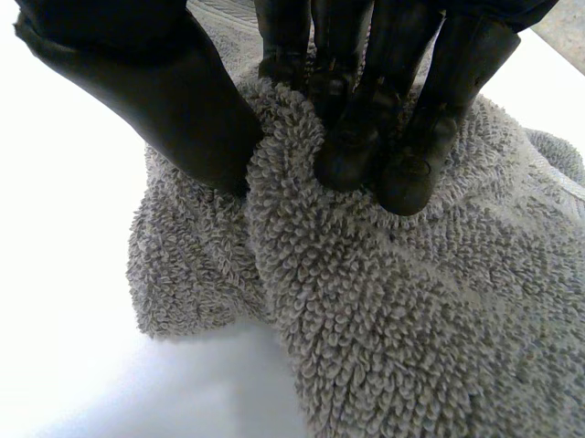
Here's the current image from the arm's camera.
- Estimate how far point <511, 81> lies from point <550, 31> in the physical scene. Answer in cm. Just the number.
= 24.3
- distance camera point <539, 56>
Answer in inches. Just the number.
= 23.2
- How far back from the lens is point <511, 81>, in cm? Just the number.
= 50.5
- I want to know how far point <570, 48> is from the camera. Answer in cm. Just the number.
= 61.4
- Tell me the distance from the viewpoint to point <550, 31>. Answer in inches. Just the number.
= 25.0
